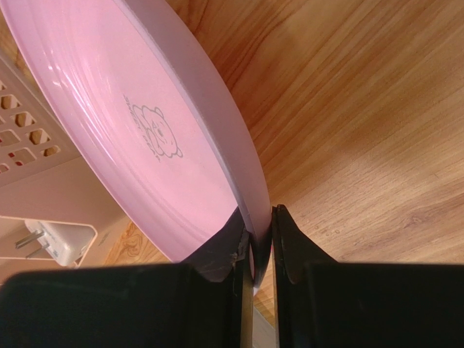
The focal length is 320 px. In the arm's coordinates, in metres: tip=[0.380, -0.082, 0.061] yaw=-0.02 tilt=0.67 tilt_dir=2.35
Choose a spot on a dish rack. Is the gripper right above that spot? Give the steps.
Dish rack: at (27, 178)
Where the gripper would land: (301, 172)
Gap right in the picture: about -0.207 m
Gap up in the picture: about -0.028 m
Picture right, in the arm's axes = (cos(yaw), sin(yaw)) = (cos(-0.02), sin(-0.02)) = (1.000, -0.020)
Picture up, in the arm's axes = (-sin(yaw), cos(yaw)) = (0.020, 1.000)
Move = gap right * picture right + gap up * picture up = -0.207 * (1.000, -0.020) + (-0.028) * (0.020, 1.000) = (-0.208, -0.024) m
Target = tip + move = (0.380, -0.082) + (-0.208, -0.024) = (0.172, -0.106) m
Length of the move = sqrt((-0.208)^2 + (-0.024)^2) = 0.209 m
Lined up (within 0.02 m)? 0.209 >= 0.02, so no
